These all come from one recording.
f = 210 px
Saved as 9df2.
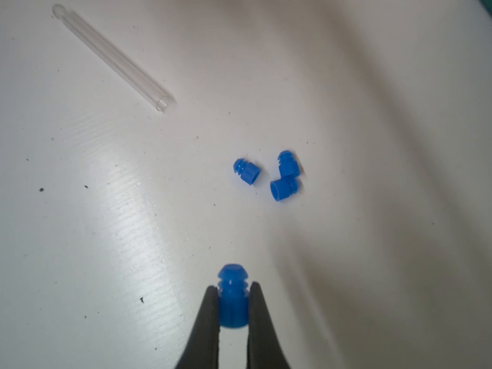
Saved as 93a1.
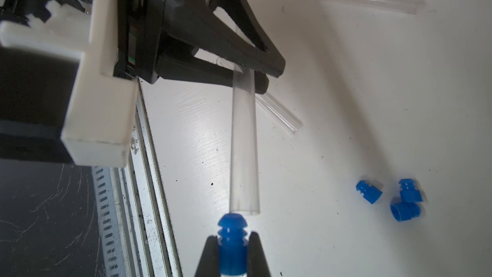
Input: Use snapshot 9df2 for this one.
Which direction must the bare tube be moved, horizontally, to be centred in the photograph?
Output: right
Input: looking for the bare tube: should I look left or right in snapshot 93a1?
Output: right
